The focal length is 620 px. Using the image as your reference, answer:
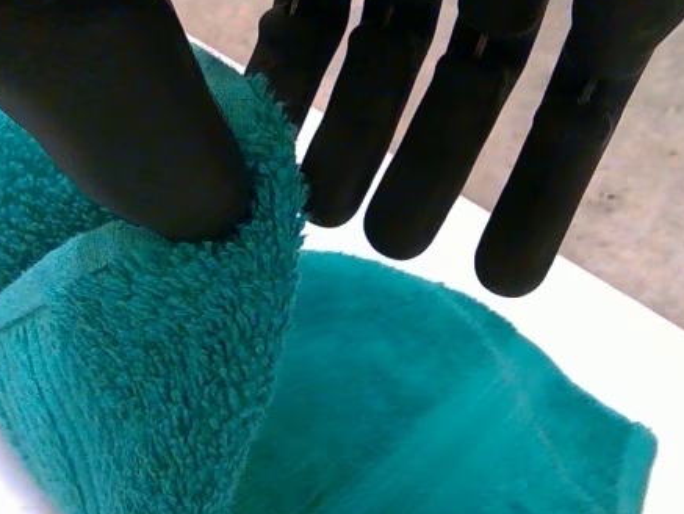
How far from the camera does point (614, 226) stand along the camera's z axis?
635 millimetres

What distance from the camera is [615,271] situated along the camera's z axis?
643 millimetres

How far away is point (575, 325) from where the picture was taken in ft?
1.69

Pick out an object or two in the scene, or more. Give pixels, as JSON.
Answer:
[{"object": "towel", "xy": [296, 500]}]

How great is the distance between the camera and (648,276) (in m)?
0.63

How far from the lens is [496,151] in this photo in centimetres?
67.9

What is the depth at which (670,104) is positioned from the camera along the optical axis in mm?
593

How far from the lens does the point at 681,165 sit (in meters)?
0.60

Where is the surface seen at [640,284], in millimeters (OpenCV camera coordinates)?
(303, 28, 633)

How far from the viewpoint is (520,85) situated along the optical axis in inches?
25.75

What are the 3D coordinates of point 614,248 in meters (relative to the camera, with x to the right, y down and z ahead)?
(0.278, -0.008, 0.639)
